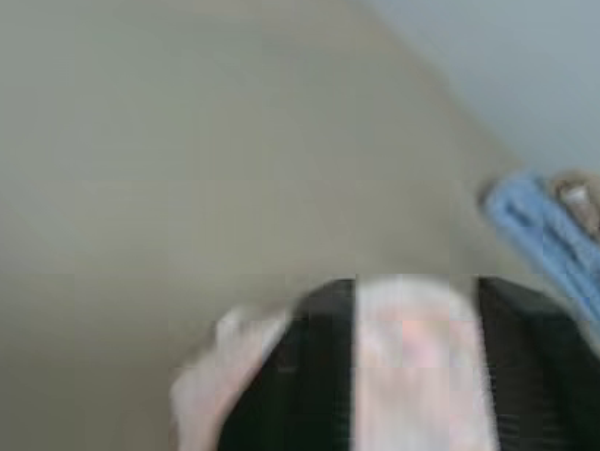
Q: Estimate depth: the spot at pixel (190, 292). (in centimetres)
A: I'd estimate 21.0 cm.
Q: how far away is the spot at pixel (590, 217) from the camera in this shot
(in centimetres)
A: Somewhere near 48.1 cm.
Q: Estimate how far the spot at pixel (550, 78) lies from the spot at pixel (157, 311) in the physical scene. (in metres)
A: ~0.763 m
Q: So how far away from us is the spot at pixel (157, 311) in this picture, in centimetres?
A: Somewhere near 19.5 cm.
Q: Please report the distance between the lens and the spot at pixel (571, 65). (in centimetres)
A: 78.1 cm or so.
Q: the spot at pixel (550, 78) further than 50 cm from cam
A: Yes.
